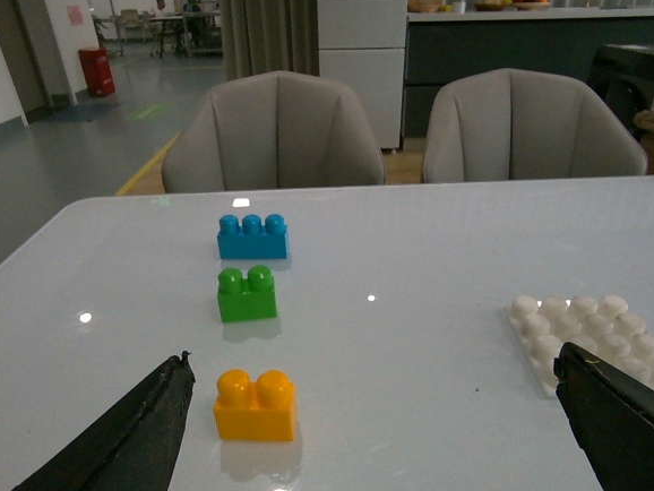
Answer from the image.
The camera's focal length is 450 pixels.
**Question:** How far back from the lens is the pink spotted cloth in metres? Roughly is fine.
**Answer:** not in the image

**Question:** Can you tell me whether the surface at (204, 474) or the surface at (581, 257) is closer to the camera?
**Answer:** the surface at (204, 474)

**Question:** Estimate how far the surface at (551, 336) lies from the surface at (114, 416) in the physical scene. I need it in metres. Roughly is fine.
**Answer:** 0.46 m

